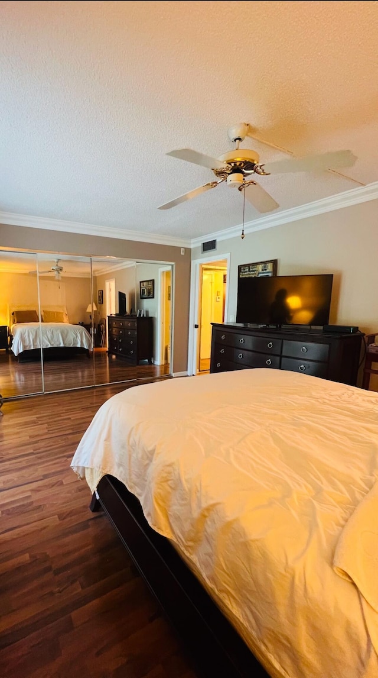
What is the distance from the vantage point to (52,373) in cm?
445

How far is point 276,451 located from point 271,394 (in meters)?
0.69

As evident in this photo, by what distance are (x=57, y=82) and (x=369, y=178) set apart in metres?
2.57

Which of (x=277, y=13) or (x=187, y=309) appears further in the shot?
(x=187, y=309)

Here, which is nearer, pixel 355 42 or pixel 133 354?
pixel 355 42

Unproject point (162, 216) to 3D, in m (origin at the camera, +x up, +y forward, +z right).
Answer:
(1.61, 3.71, -0.35)

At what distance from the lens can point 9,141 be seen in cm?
204

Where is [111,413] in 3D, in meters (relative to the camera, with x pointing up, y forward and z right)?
(-0.42, 1.59, -0.43)

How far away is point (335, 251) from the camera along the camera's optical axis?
10.2 ft

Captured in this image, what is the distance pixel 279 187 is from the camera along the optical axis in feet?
9.00

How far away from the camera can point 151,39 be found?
4.04 ft

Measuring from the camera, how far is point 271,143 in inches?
79.9

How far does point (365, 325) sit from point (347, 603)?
281cm

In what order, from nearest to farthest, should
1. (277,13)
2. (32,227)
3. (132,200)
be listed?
(277,13) → (132,200) → (32,227)

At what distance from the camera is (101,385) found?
189 inches

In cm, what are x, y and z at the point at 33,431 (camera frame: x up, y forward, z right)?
(-99, 303, -167)

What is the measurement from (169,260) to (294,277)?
8.41ft

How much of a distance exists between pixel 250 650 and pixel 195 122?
2.46 m

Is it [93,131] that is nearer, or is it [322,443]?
[322,443]

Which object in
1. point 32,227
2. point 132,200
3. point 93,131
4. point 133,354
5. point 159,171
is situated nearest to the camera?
point 93,131

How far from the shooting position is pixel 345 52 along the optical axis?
1.30 m

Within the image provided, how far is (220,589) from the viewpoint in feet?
2.71

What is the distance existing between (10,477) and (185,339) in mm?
3702
